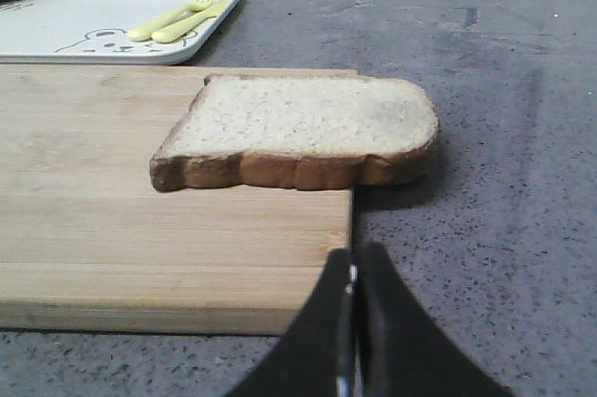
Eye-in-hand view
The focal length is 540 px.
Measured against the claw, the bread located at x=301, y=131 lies left.
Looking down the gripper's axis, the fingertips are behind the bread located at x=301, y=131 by 16.4 cm.
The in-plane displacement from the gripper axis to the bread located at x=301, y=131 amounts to 3.0 cm to the left and 2.4 cm down.
